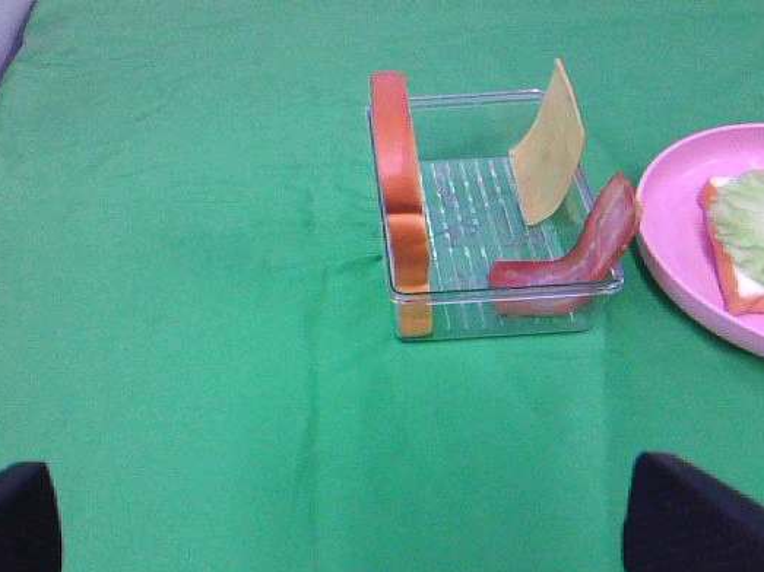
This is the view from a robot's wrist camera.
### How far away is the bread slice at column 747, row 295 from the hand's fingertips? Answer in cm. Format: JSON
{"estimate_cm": 39.6}

